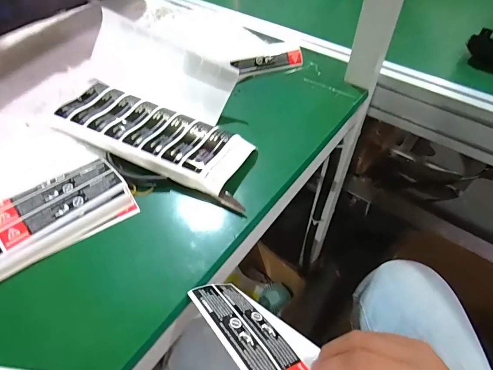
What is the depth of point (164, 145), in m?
0.401
